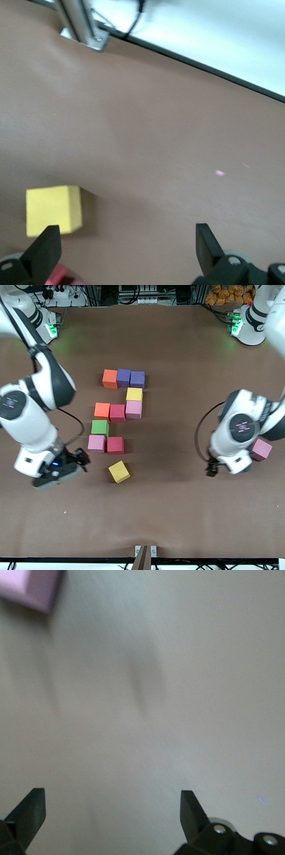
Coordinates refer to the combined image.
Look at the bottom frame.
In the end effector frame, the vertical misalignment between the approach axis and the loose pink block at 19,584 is 167 mm up.
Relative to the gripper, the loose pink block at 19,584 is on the left.
